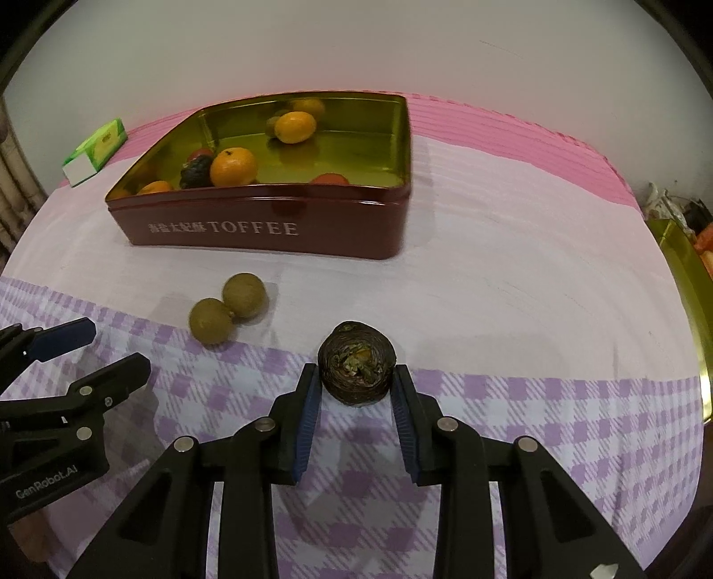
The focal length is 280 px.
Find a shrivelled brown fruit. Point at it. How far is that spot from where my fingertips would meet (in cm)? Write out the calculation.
Where the fingertips would meet: pixel (356, 377), depth ≈ 12.9 cm
Shrivelled brown fruit: pixel (357, 358), depth ≈ 11.1 cm
Ahead = object depth - fingertip depth = 11.1 - 12.9 = -1.8 cm
Right of the fingertips ≈ 0.0 cm
Down from the fingertips ≈ -1.3 cm
Distance = √(ahead² + right² + down²) = √((-1.8)² + 0.0² + (-1.3)²) = 2.2 cm
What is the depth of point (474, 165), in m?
0.227
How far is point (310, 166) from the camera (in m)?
0.220
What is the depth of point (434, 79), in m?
0.298
